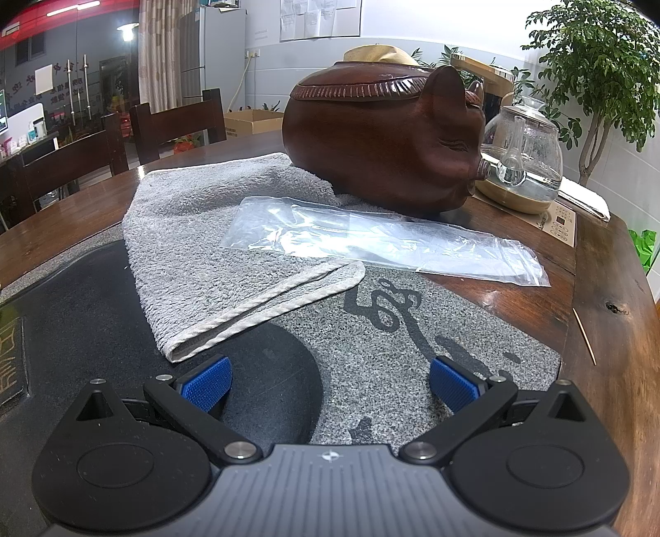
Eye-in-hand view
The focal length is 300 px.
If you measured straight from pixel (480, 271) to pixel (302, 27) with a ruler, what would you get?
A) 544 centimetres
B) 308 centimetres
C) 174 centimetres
B
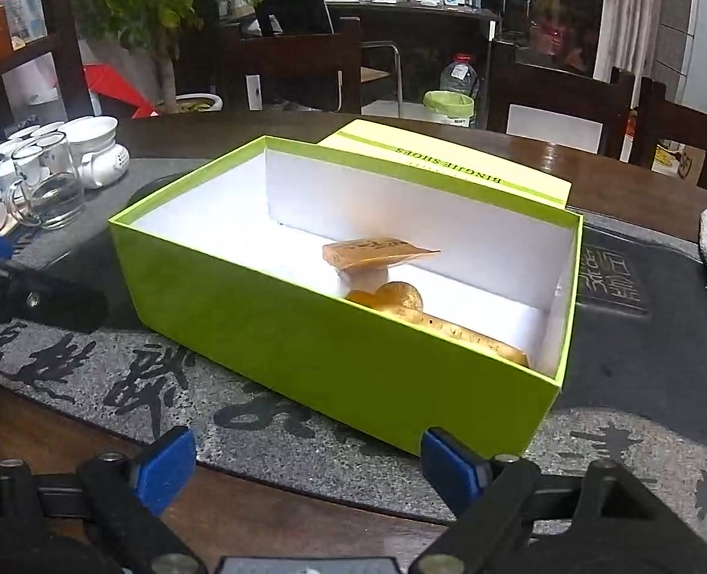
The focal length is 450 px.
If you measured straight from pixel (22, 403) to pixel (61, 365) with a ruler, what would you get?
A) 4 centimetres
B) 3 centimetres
A
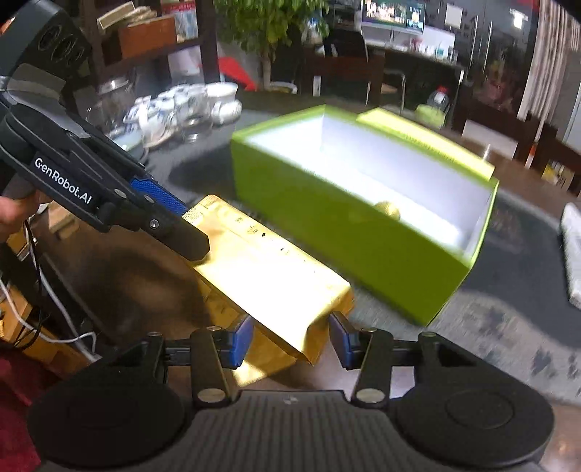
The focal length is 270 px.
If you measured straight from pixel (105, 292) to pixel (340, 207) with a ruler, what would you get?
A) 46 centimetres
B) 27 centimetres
B
